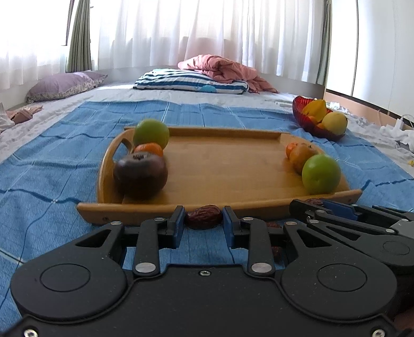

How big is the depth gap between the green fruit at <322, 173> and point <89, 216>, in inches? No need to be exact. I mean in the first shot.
2
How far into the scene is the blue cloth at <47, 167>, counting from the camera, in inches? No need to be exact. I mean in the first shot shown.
10
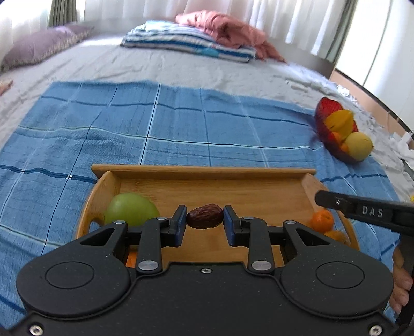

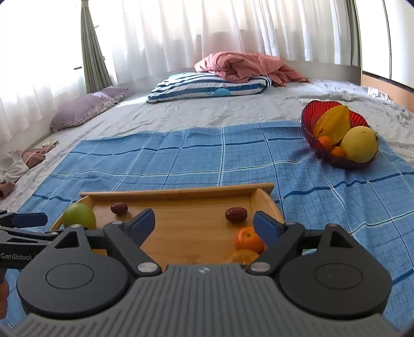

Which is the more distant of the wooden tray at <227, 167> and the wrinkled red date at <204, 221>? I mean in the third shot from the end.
wooden tray
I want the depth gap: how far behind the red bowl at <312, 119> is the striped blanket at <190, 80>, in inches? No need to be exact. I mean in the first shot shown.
22
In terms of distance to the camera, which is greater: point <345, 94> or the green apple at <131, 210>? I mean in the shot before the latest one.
point <345, 94>
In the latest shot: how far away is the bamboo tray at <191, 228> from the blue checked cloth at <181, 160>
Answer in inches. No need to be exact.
8
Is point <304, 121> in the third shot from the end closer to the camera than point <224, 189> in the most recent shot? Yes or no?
No
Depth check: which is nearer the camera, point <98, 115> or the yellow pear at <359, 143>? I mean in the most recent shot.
yellow pear at <359, 143>
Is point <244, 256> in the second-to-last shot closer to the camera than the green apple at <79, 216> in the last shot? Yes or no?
Yes
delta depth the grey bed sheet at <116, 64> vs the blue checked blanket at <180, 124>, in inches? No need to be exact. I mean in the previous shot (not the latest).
9
